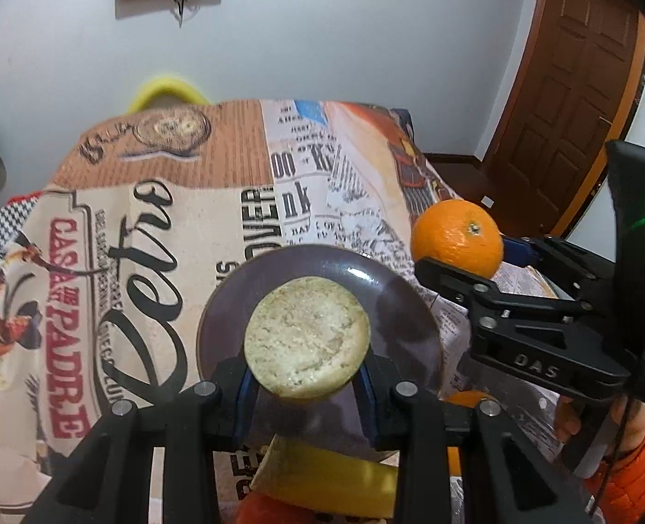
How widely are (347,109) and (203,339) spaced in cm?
47.3

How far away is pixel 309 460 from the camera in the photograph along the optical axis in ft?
0.388

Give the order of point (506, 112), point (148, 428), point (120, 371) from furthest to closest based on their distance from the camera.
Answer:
point (506, 112) > point (120, 371) > point (148, 428)

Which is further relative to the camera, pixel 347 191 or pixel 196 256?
pixel 347 191

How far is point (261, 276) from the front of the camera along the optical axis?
0.242m

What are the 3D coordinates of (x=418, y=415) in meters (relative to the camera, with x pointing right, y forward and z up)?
(0.026, 0.065, -0.041)

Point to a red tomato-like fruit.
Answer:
(271, 523)

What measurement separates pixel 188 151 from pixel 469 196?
174.1cm

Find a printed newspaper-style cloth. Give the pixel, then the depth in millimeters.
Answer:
(144, 241), 246 millimeters

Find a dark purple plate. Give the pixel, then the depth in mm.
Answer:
(394, 297), 255 mm

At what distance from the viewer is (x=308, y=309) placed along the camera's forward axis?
0.312 ft

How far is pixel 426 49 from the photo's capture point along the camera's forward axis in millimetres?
1140

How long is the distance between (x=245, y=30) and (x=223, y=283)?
1.130 meters

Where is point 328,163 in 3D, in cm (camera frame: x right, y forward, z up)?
(1.0, 38.6, 13.9)

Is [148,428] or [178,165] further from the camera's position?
[178,165]

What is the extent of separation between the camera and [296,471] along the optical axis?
0.365 ft

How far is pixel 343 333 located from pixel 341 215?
258 millimetres

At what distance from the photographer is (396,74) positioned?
4.008 feet

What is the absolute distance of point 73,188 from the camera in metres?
0.258

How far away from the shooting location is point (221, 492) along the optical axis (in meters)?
0.133
